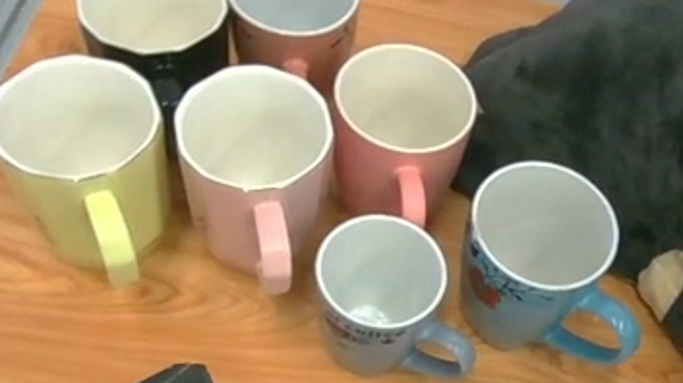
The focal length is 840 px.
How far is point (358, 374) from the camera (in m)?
0.498
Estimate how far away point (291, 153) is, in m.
0.475
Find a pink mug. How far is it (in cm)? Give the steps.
Pixel: (252, 115)
Opposite edges: (253, 66), (253, 271)
Span in pixels = 271 - 66 = 205 px
Real span ~ 11.5 cm
Depth = focal length * real span / span in pixels = 840 * 11.5 / 205 = 47.1 cm
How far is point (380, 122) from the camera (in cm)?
50.8
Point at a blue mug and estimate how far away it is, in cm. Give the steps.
Pixel: (382, 269)
Opposite edges: (395, 217), (395, 368)
Span in pixels = 368 - 217 = 151 px
Real span ~ 8.4 cm
Depth = focal length * real span / span in pixels = 840 * 8.4 / 151 = 46.7 cm
